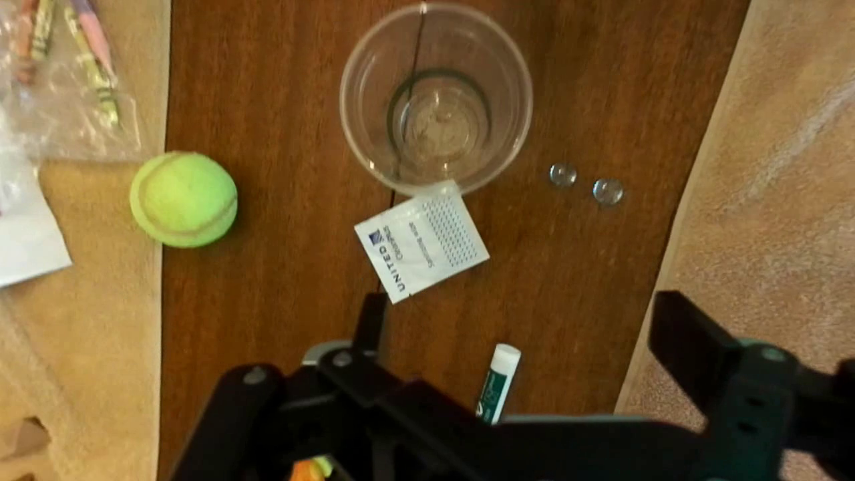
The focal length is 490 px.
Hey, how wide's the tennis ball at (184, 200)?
Approximately 70 millimetres.
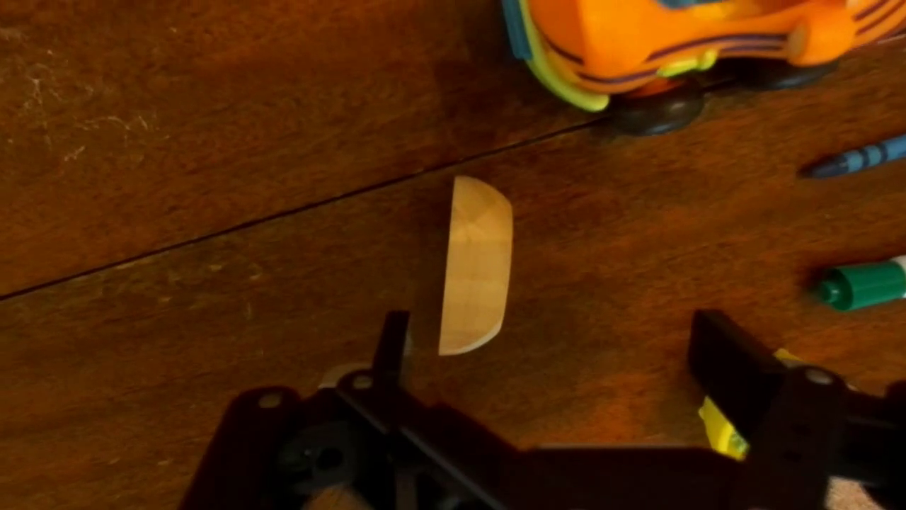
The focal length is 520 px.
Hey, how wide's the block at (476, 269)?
Approximately 23 millimetres.
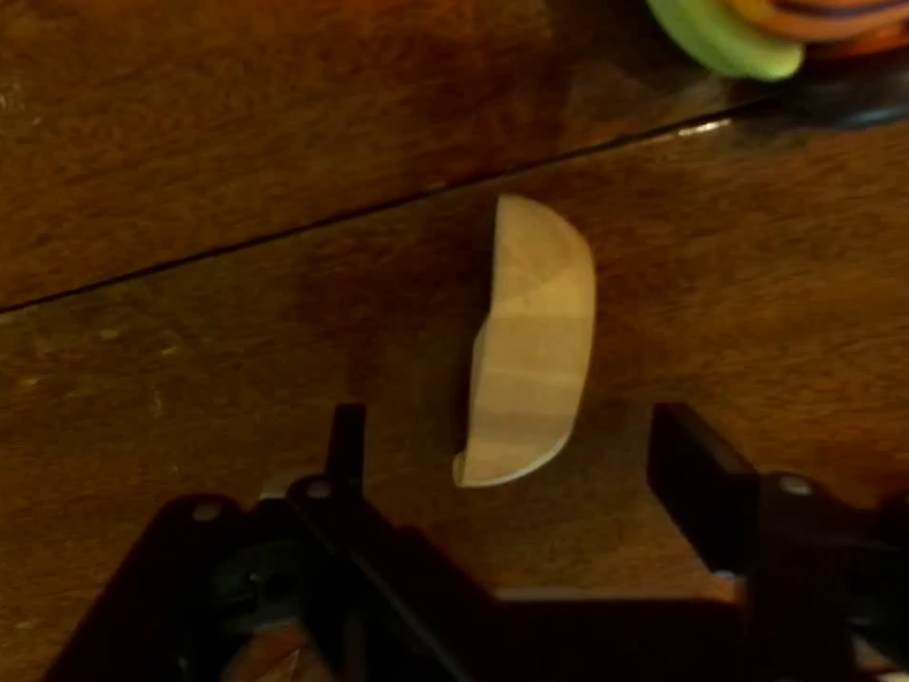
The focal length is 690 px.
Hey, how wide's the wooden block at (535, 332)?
Approximately 25 millimetres.
